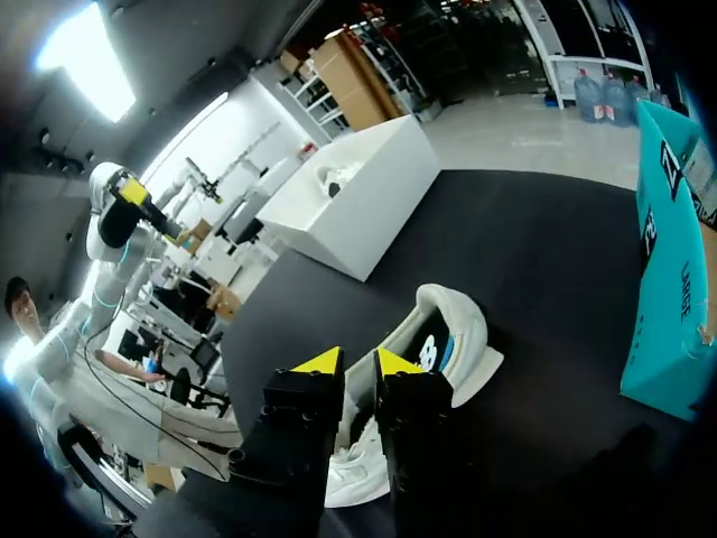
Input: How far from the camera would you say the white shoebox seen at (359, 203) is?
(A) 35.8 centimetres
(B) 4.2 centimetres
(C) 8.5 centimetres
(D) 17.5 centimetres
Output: A
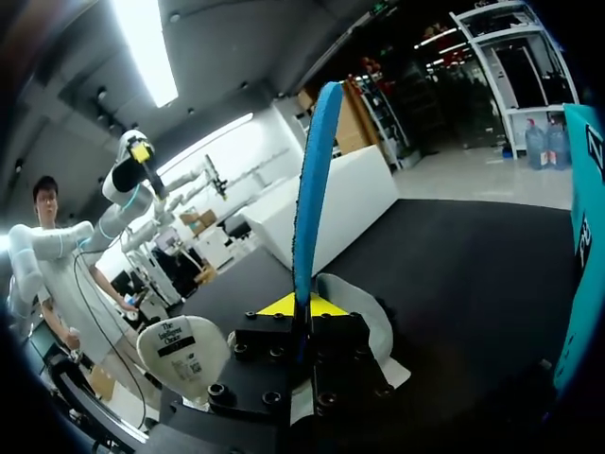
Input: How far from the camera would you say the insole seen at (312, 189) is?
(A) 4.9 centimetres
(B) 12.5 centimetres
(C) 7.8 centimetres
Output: C
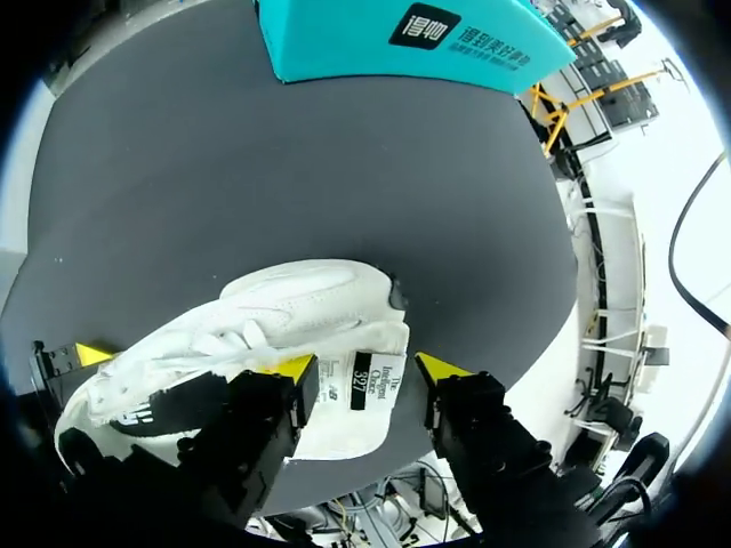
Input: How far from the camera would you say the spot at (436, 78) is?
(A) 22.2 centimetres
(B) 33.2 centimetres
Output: A
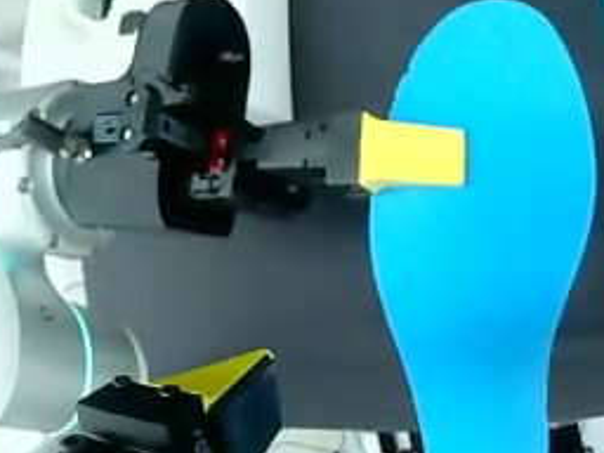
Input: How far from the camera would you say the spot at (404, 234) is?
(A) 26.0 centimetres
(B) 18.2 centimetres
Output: B
